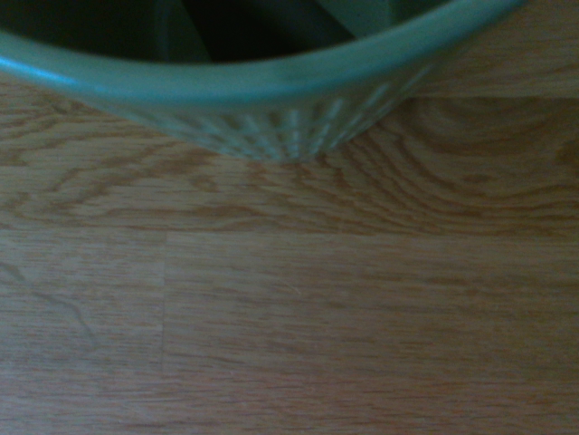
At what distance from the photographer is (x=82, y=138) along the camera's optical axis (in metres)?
0.21

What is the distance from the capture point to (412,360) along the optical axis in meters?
0.20

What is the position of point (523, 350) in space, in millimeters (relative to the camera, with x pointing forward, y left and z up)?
(203, -85, -51)

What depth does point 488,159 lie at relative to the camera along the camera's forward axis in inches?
8.03

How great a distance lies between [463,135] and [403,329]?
0.246 feet

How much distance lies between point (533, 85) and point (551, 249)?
61mm

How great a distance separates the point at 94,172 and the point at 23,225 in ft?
0.11

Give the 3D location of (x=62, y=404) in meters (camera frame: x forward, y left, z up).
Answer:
(0.205, 0.084, -0.071)

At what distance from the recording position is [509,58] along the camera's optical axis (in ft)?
0.67

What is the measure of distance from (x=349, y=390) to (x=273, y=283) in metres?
0.05

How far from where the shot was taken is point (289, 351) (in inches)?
8.05

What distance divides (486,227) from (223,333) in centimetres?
10.5

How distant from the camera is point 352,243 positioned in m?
0.20

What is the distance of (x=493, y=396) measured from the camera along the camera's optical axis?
0.20 meters

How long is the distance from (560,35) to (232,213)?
0.455 feet

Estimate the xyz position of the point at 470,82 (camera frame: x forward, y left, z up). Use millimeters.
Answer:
(205, -67, 48)

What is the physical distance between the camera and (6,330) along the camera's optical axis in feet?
0.68

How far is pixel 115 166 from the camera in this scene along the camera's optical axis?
0.21 metres
